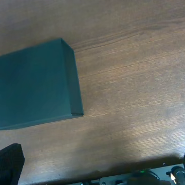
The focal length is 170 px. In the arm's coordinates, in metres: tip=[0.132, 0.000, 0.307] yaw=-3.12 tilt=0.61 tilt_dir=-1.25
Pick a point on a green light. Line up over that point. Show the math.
Green light: at (142, 171)
Where the gripper would land: (130, 125)
Gap right in the image ≈ 0.025 m
Gap up in the image ≈ -0.096 m
Image right, in the arm's axes = (cos(yaw), sin(yaw)) = (cos(-3.12), sin(-3.12)) = (-1.000, -0.022)
Image up, in the arm's axes = (-sin(yaw), cos(yaw)) = (0.022, -1.000)
Move = gap right × image right + gap up × image up = 0.025 × (-1.000, -0.022) + (-0.096) × (0.022, -1.000) = (-0.027, 0.095) m
New position = tip + move = (0.132, 0.000) + (-0.027, 0.095) = (0.105, 0.095) m
Length of the move = √((-0.027)² + 0.095²) = 0.099 m
Already lined up (within 0.02 m)? 0.099 ≥ 0.02, so no
